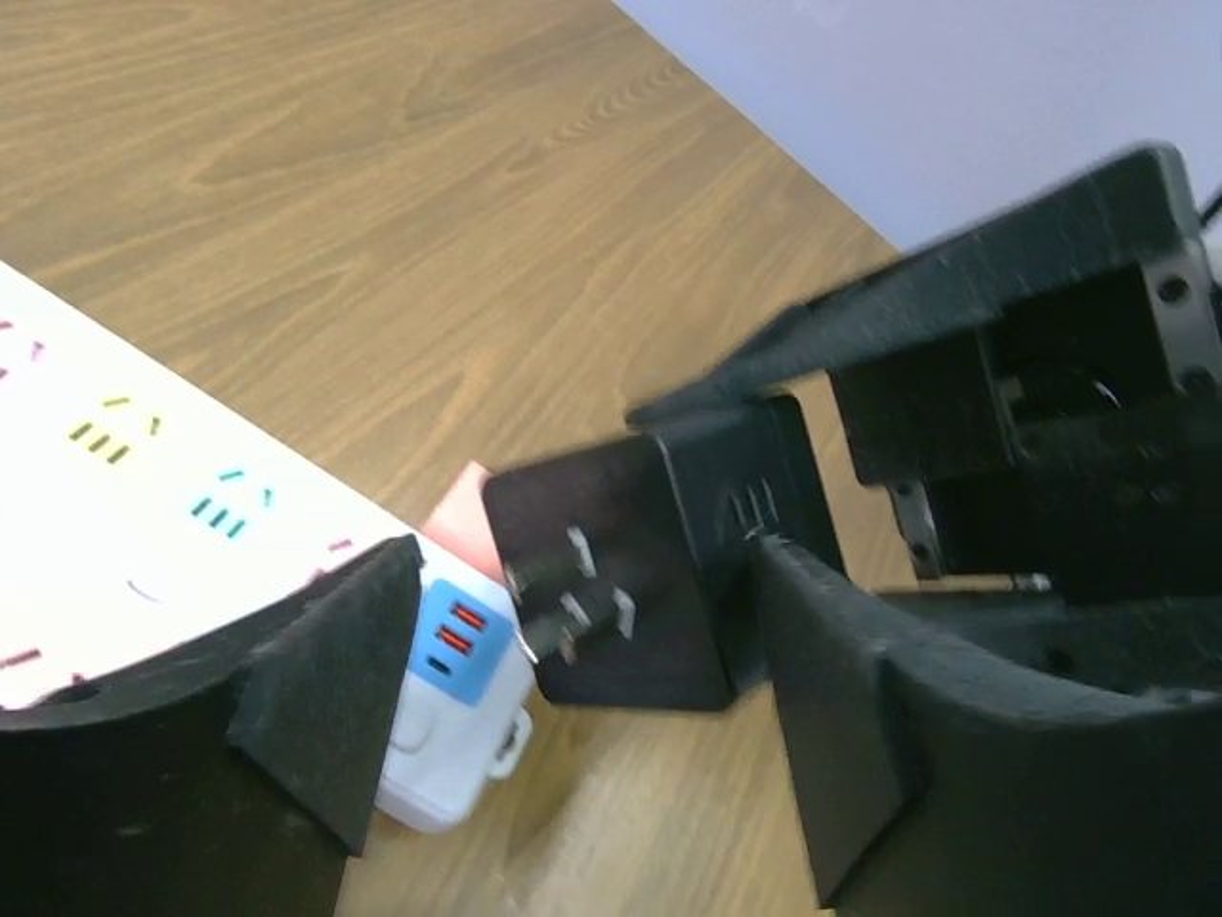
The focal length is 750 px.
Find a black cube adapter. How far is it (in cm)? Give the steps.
Pixel: (655, 511)
Edges: (635, 431), (714, 709)
Apparent size = sqrt((714 - 635)^2 + (709 - 431)^2) = 289 px
Actual size ≈ 5.7 cm
Depth = focal length * actual size / apparent size = 750 * 5.7 / 289 = 14.8 cm
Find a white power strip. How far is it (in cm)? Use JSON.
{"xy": [159, 520], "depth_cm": 22.4}
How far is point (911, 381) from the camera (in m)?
0.203
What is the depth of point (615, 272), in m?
0.439
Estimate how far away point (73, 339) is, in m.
0.240
